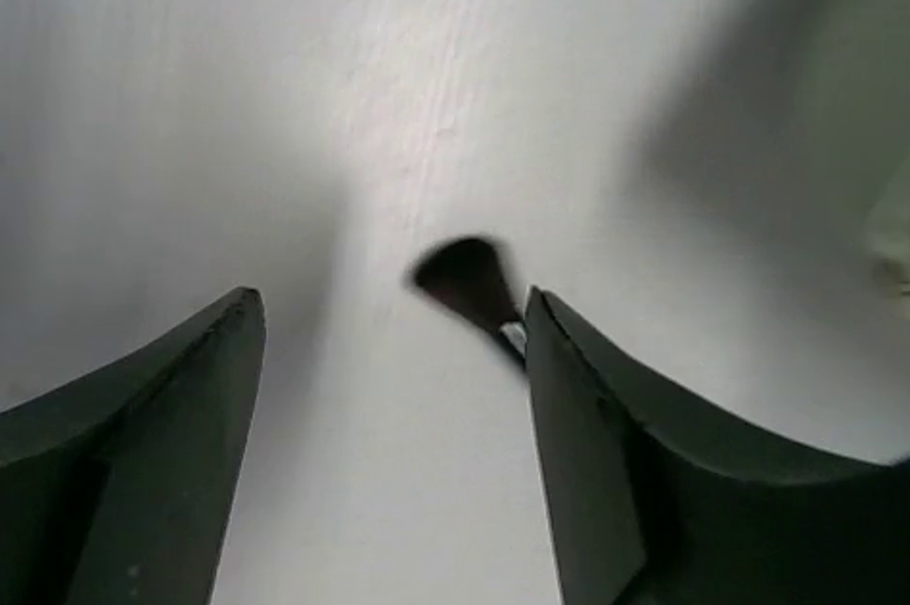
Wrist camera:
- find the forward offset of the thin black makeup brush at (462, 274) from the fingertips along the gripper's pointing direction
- 6.6 cm along the approach axis.
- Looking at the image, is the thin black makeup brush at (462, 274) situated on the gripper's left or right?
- It's right for the thin black makeup brush at (462, 274).
